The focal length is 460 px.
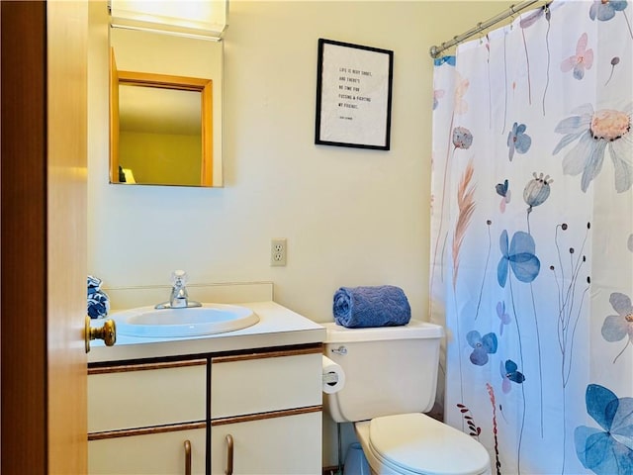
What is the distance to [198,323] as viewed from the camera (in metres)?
1.54

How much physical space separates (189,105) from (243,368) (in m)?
0.98

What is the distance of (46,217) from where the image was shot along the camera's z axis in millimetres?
498

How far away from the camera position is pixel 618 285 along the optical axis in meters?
1.26

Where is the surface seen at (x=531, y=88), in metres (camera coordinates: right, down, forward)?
(0.72, -0.50, 1.54)

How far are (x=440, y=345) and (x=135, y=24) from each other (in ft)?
5.66

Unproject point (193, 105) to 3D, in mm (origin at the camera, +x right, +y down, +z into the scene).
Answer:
(-455, -488, 1700)

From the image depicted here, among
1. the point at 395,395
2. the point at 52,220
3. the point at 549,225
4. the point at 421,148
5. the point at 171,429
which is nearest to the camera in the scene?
the point at 52,220

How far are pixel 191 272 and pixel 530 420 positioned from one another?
1.30m

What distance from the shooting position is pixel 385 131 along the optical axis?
199cm

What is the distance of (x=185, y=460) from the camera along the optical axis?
1.23 metres

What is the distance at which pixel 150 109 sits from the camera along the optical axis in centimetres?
165

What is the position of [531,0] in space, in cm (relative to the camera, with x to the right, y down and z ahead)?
(72, -80, 154)

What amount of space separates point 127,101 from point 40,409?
136cm

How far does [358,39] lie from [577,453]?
170cm

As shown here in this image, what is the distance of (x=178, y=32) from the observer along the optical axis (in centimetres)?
165

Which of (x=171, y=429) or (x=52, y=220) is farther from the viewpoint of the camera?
(x=171, y=429)

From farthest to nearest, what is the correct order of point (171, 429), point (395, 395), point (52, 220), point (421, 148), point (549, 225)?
1. point (421, 148)
2. point (395, 395)
3. point (549, 225)
4. point (171, 429)
5. point (52, 220)

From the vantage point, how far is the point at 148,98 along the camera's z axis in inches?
64.9

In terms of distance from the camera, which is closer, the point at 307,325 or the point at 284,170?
the point at 307,325

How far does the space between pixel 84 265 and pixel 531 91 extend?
145cm

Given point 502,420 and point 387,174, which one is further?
point 387,174

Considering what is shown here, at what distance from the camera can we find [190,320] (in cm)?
154
